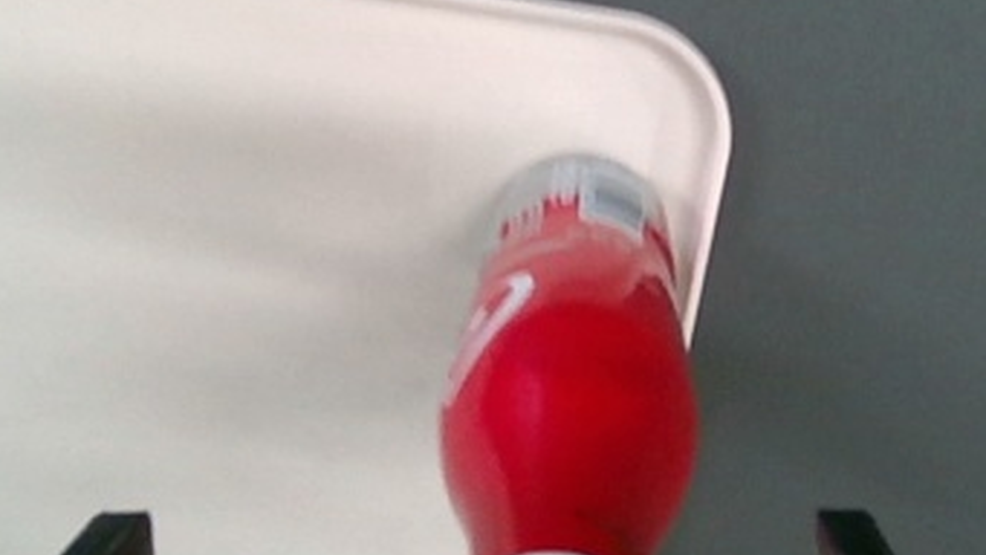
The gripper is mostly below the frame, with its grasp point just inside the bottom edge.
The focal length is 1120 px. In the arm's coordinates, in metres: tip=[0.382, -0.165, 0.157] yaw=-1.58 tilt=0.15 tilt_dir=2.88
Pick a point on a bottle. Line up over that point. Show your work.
Bottle: pixel (565, 452)
Spot straight below the gripper: (507, 322)
Error right in the image ≈ 0.012 m
Error up in the image ≈ -0.010 m
Image right, in the arm's axes = (cos(yaw), sin(yaw)) = (cos(-1.58), sin(-1.58)) = (-0.009, -1.000)
Image up, in the arm's axes = (-sin(yaw), cos(yaw)) = (1.000, -0.009)
Move = error right × image right + error up × image up = 0.012 × (-0.009, -1.000) + (-0.010) × (1.000, -0.009) = (-0.010, -0.012) m
Goal = tip + move = (0.382, -0.165) + (-0.010, -0.012) = (0.372, -0.177) m
Length of the move = √((-0.010)² + (-0.012)²) = 0.016 m
Lined up before the move (within 0.02 m)? 0.016 < 0.02, so yes
